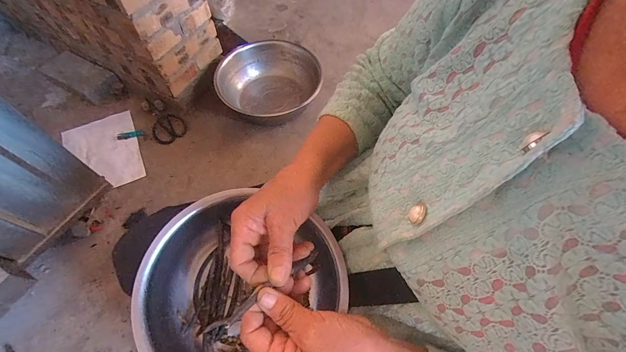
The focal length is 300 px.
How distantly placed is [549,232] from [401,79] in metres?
0.223

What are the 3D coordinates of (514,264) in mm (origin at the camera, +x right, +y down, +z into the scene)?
(125, 55, 184)

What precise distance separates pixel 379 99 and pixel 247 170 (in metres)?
0.576

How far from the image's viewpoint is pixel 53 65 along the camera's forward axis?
1.038 m

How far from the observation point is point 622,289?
0.154 meters

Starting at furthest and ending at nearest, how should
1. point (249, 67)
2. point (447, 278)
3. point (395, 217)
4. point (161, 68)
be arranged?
point (249, 67)
point (161, 68)
point (395, 217)
point (447, 278)

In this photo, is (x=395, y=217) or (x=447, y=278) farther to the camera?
(x=395, y=217)

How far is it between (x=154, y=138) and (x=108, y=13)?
1.112 feet

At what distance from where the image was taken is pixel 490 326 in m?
0.207

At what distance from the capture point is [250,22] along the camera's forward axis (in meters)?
1.183

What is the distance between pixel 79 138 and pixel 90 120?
3.77 inches

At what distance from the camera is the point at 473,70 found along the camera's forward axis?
217 millimetres

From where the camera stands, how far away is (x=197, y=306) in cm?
32.3

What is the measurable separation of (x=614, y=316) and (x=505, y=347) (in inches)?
2.72

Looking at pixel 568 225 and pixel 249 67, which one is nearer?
pixel 568 225

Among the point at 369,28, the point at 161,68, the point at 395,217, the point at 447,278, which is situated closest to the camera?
the point at 447,278

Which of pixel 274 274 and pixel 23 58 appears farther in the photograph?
pixel 23 58

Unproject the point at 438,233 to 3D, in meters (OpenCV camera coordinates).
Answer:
(0.092, 0.042, 0.218)

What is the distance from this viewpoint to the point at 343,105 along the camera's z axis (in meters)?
0.346

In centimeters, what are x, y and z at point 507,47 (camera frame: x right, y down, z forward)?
(12.5, -8.3, 19.1)

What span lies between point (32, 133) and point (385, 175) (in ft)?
2.118

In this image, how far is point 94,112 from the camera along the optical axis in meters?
1.006

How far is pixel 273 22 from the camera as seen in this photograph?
1.225 meters
